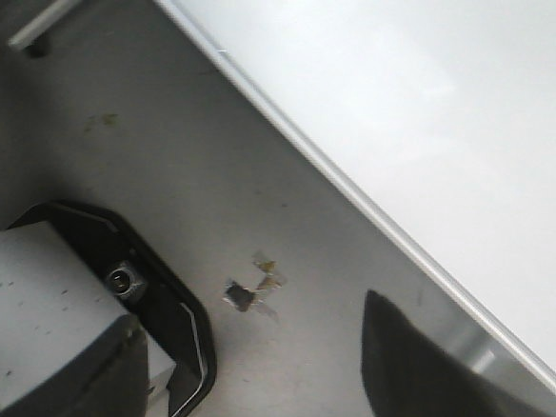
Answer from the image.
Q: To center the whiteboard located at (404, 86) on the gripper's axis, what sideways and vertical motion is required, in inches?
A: right: 4.1 inches, up: 1.6 inches
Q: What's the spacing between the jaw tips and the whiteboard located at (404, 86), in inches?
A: 10.8 inches
